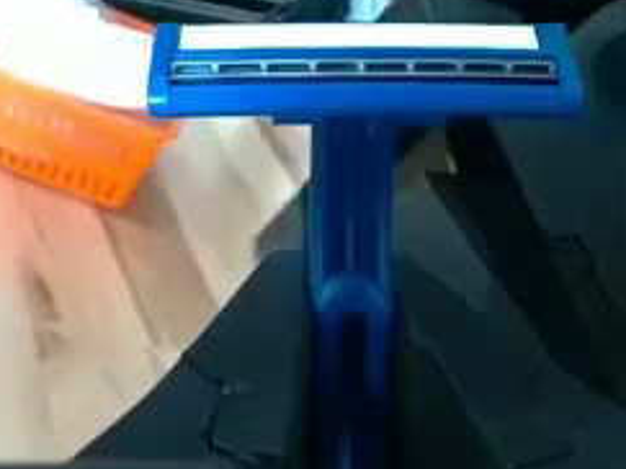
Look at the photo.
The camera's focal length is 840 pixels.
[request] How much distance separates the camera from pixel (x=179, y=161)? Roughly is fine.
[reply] Roughly 49 centimeters from the viewpoint.
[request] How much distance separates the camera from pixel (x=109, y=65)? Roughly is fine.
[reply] Roughly 39 centimeters from the viewpoint.
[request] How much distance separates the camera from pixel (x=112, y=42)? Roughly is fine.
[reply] Roughly 39 centimeters from the viewpoint.
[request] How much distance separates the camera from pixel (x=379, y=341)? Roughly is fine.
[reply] Roughly 9 centimeters from the viewpoint.
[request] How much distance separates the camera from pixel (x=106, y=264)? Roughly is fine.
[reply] Roughly 39 centimeters from the viewpoint.
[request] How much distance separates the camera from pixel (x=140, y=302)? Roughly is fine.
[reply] Roughly 37 centimeters from the viewpoint.
